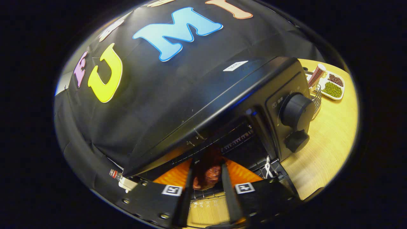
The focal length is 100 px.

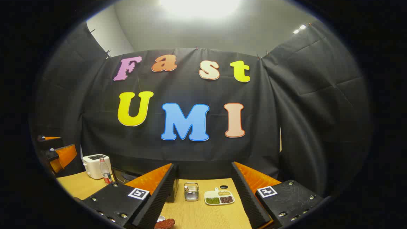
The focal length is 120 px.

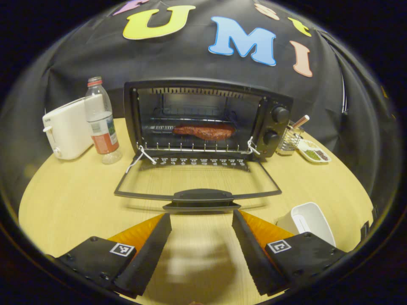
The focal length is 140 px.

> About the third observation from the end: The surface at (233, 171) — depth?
91 mm
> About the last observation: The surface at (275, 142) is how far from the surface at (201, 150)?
178 mm
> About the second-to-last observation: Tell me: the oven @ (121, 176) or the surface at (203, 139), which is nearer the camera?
The oven @ (121, 176)
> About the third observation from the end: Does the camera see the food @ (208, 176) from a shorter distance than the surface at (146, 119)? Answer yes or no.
Yes
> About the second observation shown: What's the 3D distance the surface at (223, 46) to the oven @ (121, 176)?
2584 mm
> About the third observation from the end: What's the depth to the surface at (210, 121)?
68 mm
